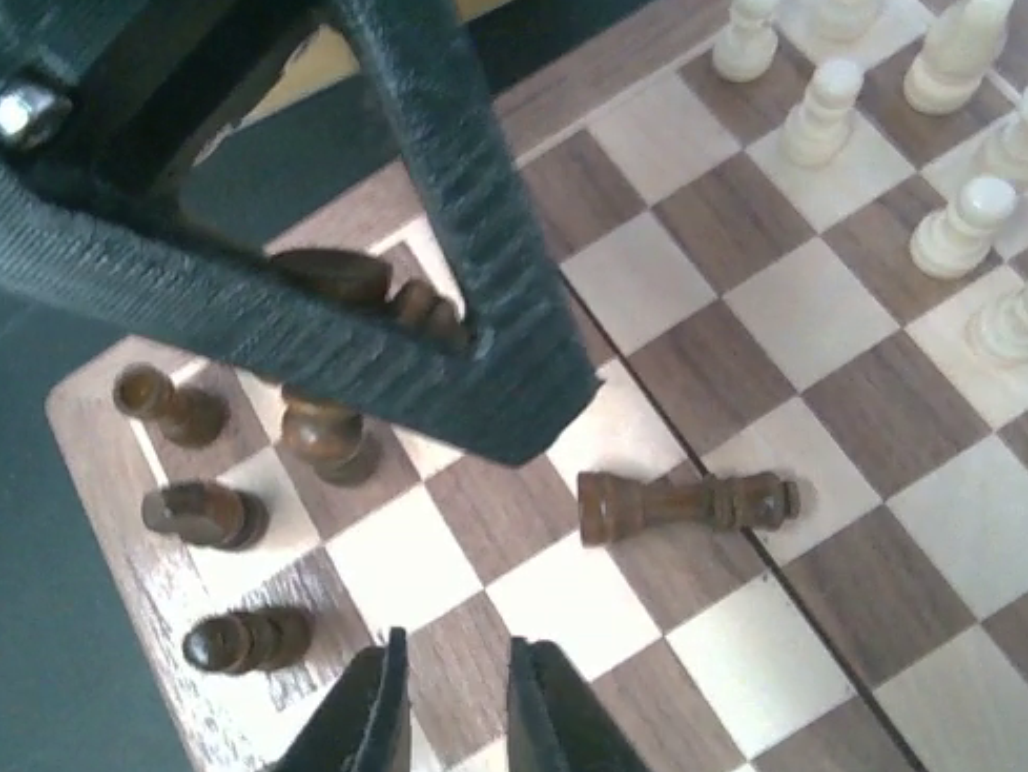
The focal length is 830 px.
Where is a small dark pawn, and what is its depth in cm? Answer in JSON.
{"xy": [268, 638], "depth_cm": 18.3}
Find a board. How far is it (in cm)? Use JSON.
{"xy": [867, 691], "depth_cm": 17.5}
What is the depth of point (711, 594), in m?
0.187
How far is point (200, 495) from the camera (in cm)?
18.3
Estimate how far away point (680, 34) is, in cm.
22.9
